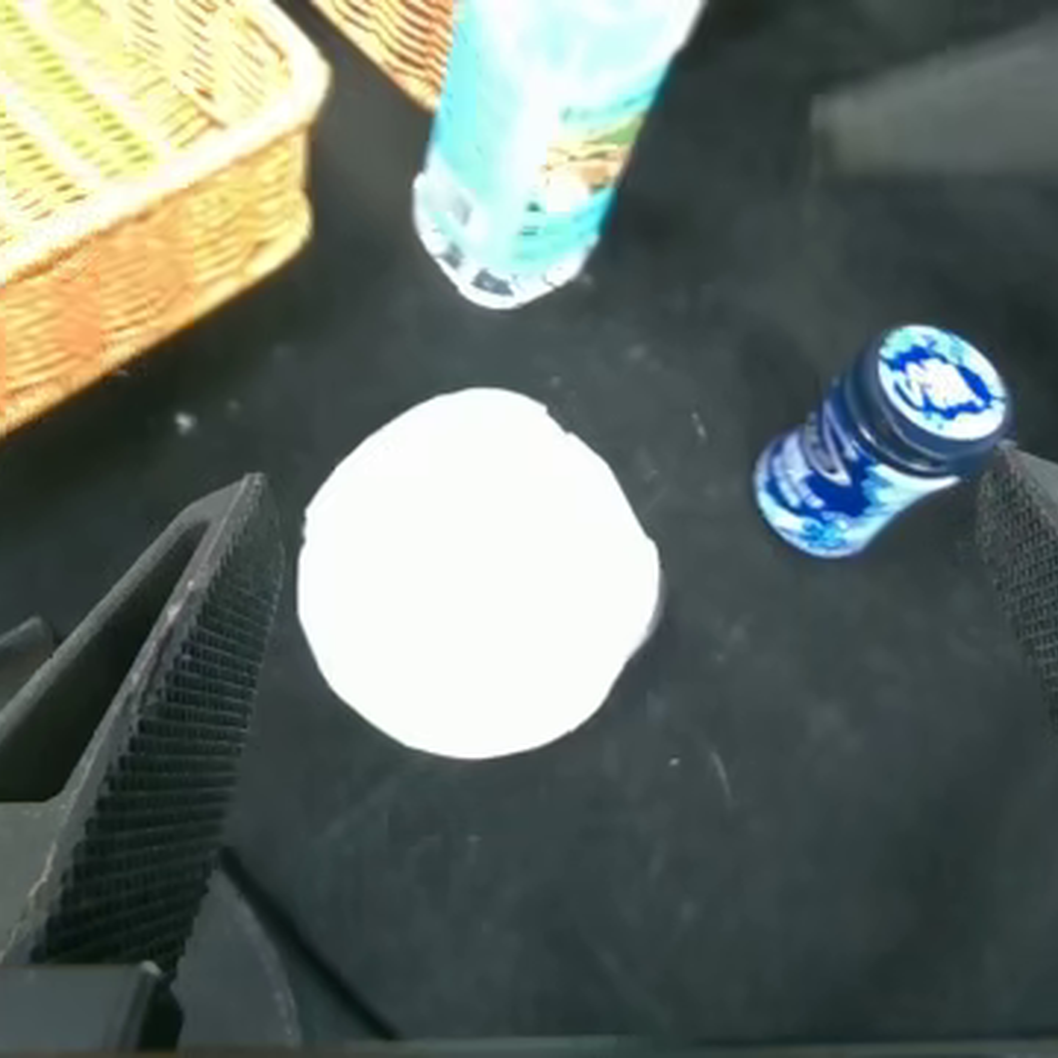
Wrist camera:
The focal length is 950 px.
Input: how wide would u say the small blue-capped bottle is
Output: 1.7in
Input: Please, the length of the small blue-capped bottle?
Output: 3.4in
